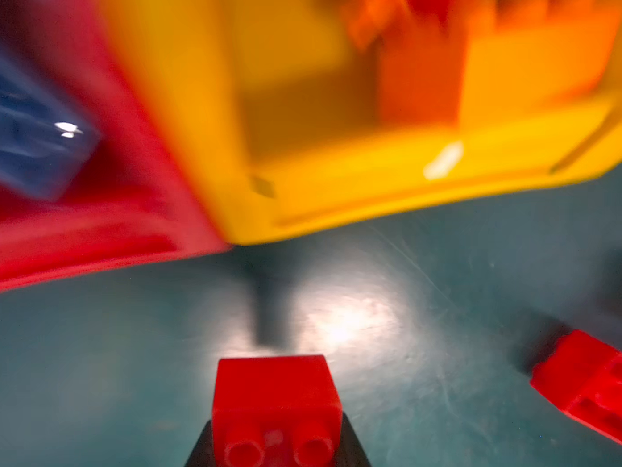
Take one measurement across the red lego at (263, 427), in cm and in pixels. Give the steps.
True size ~ 3.5 cm
Endpoints: (212, 427), (341, 427)
Apparent size = 341 - 212 = 129 px
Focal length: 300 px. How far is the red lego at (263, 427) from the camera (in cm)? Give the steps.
Distance = focal length * true size / apparent size = 300 * 3.5 / 129 = 8.1 cm
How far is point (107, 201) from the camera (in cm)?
9.0
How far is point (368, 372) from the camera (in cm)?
14.8
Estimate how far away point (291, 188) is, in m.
0.082
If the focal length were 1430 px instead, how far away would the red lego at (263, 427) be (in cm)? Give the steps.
Distance = focal length * true size / apparent size = 1430 * 3.5 / 129 = 38.8 cm
